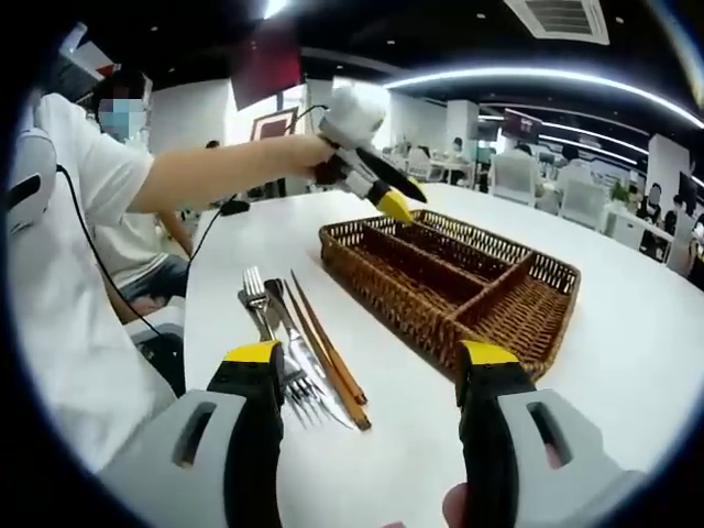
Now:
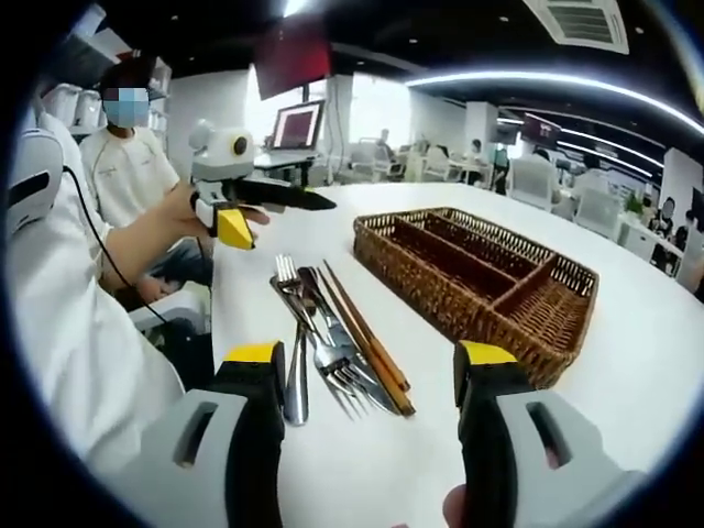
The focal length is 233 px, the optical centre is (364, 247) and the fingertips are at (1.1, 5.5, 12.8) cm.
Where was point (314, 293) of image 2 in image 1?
[279, 305]
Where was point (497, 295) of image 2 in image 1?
[462, 302]
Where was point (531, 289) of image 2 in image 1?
[505, 291]
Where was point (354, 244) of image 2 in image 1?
[321, 254]
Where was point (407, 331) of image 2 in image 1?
[368, 342]
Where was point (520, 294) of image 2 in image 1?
[491, 298]
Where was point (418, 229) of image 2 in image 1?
[385, 235]
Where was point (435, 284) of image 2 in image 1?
[395, 293]
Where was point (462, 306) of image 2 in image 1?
[422, 316]
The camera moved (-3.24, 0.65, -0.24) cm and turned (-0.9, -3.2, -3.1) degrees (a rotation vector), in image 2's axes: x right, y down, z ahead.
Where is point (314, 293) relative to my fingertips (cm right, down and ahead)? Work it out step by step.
Match in image 1: (279, 305)
Lens distortion: too large to triangulate
Estimated depth ≈ 27.1 cm
Right of the camera ≈ -5.9 cm
Down from the camera ≈ 5.5 cm
Offset = (right, down, depth) − fingertips = (-5.9, 5.5, 27.1) − (1.1, 5.5, 12.8) = (-7.0, 0.0, 14.3) cm
Between the fingers? no
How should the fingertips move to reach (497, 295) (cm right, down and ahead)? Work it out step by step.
Match in image 1: (462, 302)
Lens distortion: too large to triangulate
Estimated depth ≈ 25.3 cm
Right of the camera ≈ 16.7 cm
Down from the camera ≈ 6.0 cm
Offset = (right, down, depth) − fingertips = (16.7, 6.0, 25.3) − (1.1, 5.5, 12.8) = (15.6, 0.5, 12.5) cm
Between the fingers? no
